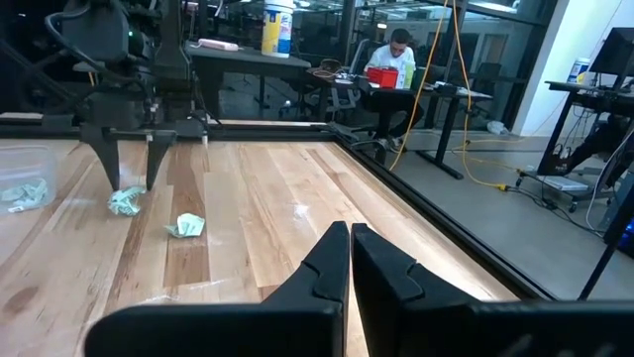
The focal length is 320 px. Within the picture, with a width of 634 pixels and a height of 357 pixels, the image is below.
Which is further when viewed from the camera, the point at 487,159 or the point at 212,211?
the point at 487,159

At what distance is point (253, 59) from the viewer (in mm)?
1208

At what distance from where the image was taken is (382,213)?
1.641 ft

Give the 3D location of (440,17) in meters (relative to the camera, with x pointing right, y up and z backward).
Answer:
(1.269, 1.746, -3.430)

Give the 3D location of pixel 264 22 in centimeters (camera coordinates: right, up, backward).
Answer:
(-22.8, 61.3, -124.6)

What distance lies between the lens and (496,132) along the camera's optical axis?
14.925 feet

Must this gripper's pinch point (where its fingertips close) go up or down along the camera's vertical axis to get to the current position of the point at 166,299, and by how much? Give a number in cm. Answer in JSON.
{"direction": "down", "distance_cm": 9.1}

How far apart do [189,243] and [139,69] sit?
226 millimetres

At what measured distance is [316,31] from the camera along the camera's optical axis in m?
3.17

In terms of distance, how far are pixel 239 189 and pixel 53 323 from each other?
29.2 centimetres

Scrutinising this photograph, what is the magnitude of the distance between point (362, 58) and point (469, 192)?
163.0cm

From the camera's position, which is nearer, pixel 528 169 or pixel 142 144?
pixel 142 144

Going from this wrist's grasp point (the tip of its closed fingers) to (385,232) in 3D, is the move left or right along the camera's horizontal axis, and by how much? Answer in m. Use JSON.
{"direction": "right", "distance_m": 0.078}

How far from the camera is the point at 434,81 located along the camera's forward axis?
10.664ft

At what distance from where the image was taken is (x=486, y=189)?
9.337ft

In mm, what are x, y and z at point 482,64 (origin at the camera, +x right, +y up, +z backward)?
(2035, 1452, -4039)

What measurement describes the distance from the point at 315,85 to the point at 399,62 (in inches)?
28.39

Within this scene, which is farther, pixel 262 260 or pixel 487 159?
pixel 487 159

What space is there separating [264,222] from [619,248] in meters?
2.71

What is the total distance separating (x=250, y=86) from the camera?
12.060ft

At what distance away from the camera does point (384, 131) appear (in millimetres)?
3017

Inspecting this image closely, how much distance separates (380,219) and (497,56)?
447.0 cm

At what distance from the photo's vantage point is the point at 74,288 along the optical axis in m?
0.29

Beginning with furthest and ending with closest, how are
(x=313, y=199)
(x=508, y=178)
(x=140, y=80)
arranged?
1. (x=508, y=178)
2. (x=313, y=199)
3. (x=140, y=80)

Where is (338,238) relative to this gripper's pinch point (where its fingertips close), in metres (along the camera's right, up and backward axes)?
(-0.006, 0.002, 0.019)

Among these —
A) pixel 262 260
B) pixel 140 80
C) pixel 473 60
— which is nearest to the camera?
pixel 262 260

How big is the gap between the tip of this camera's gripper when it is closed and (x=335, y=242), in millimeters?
23
